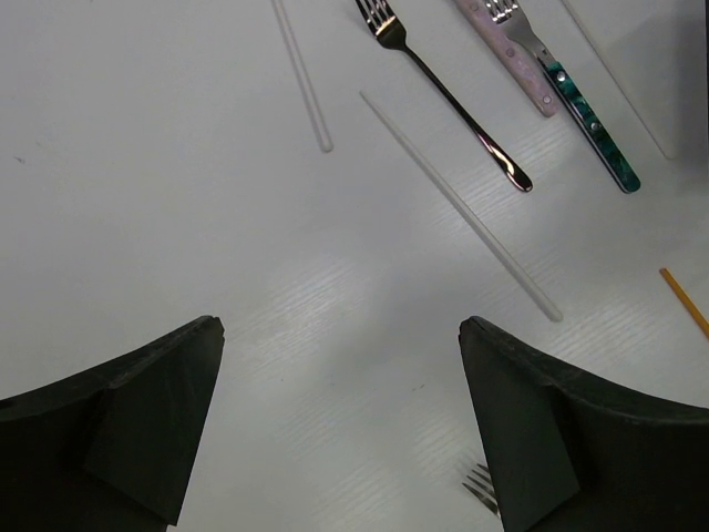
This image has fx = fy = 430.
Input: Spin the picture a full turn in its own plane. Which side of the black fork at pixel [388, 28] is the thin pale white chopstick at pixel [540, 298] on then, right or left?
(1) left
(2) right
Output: 2
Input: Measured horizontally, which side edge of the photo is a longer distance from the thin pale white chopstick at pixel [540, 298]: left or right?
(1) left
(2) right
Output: 1
